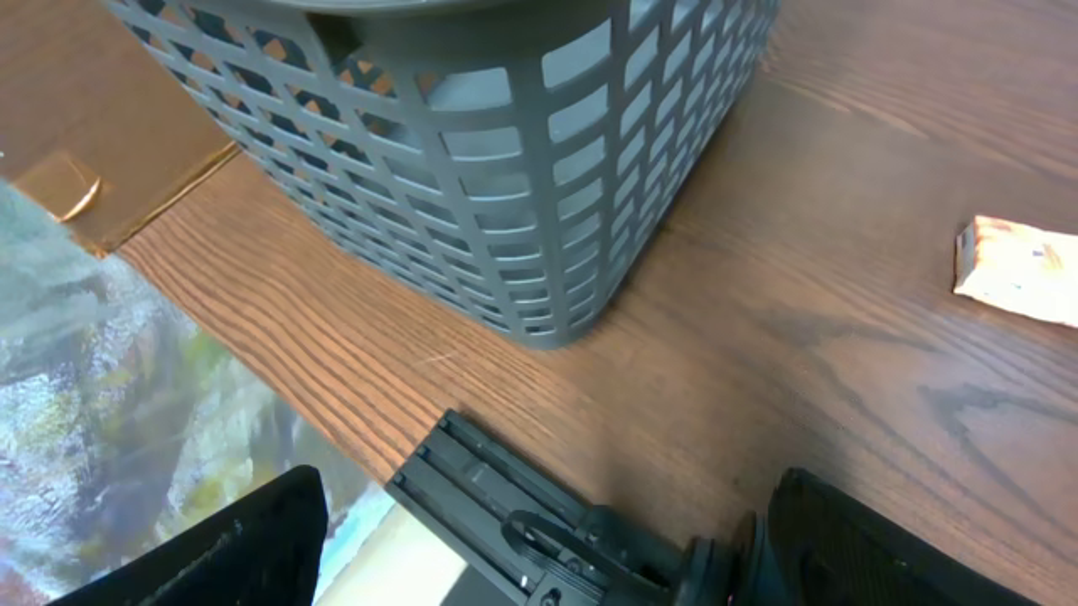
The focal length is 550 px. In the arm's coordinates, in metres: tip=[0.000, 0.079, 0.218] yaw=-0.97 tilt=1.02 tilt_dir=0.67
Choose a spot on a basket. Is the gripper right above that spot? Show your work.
Basket: pixel (477, 132)
Spot straight below the gripper: (587, 596)
Gap right in the picture ≈ -0.023 m
Gap up in the picture ≈ 0.118 m
Picture right, in the arm's axes = (cos(yaw), sin(yaw)) = (cos(-0.97), sin(-0.97)) = (0.565, -0.825)
Picture up, in the arm's axes = (-sin(yaw), cos(yaw)) = (0.825, 0.565)
Move = gap right × picture right + gap up × picture up = -0.023 × (0.565, -0.825) + 0.118 × (0.825, 0.565) = (0.084, 0.086) m
New position = tip + move = (0.000, 0.079) + (0.084, 0.086) = (0.084, 0.165) m
Length of the move = √(0.084² + 0.086²) = 0.120 m
Lined up (within 0.02 m)? 0.120 ≥ 0.02, so no
